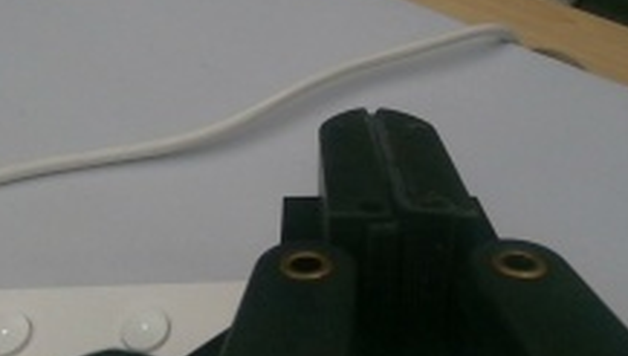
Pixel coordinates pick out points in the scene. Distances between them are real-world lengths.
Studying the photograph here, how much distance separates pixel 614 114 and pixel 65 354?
294mm

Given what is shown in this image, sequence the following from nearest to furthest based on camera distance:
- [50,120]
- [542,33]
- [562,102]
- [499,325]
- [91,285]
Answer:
[499,325], [91,285], [50,120], [562,102], [542,33]

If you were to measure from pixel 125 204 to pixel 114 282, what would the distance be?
0.039 meters

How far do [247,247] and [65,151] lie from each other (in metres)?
0.100

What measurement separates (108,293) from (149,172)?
8.8 centimetres

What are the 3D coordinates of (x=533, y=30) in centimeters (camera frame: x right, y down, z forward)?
(14.6, -9.9, 41.4)

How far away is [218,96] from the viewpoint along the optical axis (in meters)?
0.323

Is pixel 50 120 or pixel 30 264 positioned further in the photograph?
pixel 50 120

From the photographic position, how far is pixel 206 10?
14.80 inches

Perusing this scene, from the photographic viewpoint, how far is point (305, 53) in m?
0.354

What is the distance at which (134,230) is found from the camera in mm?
264

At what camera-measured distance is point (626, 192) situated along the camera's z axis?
0.994ft

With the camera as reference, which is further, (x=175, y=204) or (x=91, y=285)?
(x=175, y=204)

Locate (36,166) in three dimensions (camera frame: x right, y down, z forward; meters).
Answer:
(-0.123, -0.005, 0.276)

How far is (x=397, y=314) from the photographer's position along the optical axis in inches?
3.20

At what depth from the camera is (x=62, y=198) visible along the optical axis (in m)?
0.272

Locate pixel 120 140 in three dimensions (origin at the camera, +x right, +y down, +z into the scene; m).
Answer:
(-0.092, -0.018, 0.297)

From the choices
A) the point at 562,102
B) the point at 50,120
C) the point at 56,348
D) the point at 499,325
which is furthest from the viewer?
the point at 562,102

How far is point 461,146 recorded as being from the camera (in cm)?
31.5

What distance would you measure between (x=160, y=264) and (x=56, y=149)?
0.084m

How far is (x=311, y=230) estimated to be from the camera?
8.9cm
